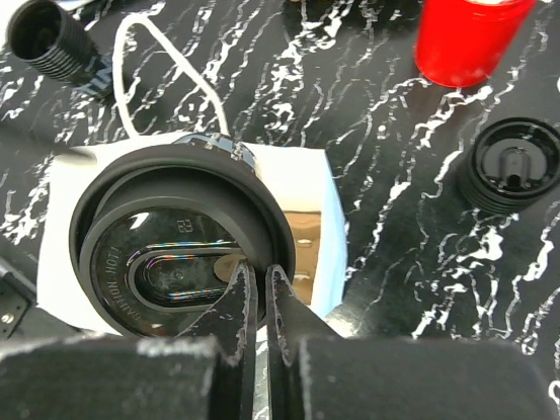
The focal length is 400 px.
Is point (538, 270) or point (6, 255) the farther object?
point (6, 255)

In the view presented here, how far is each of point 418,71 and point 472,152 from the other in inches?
6.36

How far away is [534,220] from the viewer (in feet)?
1.536

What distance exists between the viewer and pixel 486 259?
0.471 meters

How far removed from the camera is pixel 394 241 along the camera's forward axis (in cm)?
49.6

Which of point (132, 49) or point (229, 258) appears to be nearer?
point (229, 258)

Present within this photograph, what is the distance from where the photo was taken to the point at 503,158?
0.428 meters

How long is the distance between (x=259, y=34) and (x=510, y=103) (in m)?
0.352

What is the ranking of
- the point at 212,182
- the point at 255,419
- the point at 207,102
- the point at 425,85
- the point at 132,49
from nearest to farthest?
the point at 212,182, the point at 255,419, the point at 425,85, the point at 207,102, the point at 132,49

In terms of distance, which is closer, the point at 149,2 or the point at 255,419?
the point at 255,419

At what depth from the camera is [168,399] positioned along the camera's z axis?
0.131 feet

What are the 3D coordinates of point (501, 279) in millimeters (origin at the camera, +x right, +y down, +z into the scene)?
(257, 81, 463)

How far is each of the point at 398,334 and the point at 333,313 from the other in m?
0.080

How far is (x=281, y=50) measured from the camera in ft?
1.892

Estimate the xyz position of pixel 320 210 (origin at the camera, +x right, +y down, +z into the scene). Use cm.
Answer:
(2.6, 0.0, 25.8)

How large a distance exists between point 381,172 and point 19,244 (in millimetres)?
560

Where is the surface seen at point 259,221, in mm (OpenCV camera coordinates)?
(-7, 4, 145)

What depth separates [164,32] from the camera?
62.5 cm

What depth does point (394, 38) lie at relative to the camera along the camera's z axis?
21.44 inches

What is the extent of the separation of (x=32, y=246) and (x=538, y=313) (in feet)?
2.291

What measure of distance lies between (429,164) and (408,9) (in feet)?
0.725

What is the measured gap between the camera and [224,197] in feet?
0.447

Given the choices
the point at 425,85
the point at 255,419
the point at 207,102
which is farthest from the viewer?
the point at 207,102
